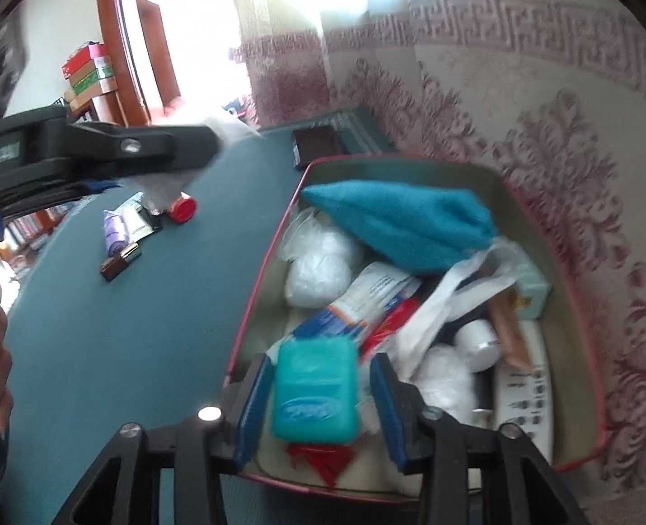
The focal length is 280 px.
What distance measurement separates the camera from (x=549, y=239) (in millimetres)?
163

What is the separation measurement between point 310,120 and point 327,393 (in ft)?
1.842

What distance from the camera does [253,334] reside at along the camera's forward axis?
139mm

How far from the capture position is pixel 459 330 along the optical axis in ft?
0.437

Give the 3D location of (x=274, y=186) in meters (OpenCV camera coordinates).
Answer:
(-0.062, -0.099, 0.349)

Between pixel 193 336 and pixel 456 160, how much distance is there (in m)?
0.296

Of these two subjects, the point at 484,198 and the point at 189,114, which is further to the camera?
the point at 484,198

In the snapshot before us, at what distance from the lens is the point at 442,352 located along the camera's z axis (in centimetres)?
12.8

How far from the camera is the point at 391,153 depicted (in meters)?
0.376

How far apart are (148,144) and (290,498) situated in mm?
175

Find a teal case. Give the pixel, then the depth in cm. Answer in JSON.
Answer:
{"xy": [314, 387], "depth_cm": 10.6}

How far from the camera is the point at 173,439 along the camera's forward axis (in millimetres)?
63

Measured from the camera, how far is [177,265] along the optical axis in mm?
268

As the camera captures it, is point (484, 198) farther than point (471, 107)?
Yes

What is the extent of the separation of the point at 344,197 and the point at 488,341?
12.3cm

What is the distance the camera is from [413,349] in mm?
123

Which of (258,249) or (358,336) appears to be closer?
(358,336)

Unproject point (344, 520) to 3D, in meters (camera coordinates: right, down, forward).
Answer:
(0.012, 0.131, 0.096)
